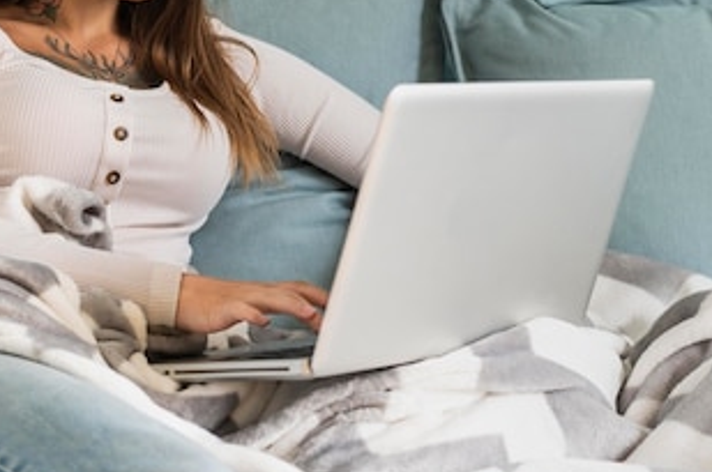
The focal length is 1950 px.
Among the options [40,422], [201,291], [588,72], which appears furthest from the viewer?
[588,72]

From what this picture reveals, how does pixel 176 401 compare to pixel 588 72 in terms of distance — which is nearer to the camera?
pixel 176 401

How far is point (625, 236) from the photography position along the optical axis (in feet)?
6.42

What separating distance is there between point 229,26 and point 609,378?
0.58 m

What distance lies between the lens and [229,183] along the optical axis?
196 cm

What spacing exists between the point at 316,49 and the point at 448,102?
0.63 m

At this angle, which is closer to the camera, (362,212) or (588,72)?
(362,212)

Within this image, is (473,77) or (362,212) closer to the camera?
(362,212)

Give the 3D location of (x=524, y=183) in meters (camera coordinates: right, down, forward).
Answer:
(0.13, -0.04, 1.56)

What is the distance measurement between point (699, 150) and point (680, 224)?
0.08m

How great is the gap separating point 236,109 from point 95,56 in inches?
5.9

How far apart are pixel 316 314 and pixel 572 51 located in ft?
1.74

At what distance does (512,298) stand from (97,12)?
0.55 meters

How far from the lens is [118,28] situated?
197cm

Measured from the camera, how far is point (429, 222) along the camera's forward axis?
1487mm

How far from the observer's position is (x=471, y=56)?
207cm

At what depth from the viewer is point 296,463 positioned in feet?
5.10

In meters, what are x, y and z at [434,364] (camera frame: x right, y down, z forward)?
(0.06, 0.11, 1.61)

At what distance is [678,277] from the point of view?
1.89 metres

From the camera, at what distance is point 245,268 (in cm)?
192

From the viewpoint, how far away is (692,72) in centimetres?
199

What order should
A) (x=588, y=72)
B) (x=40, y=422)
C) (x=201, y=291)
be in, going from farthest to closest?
(x=588, y=72)
(x=201, y=291)
(x=40, y=422)

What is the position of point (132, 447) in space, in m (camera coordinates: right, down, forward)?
(-0.15, 0.14, 1.33)
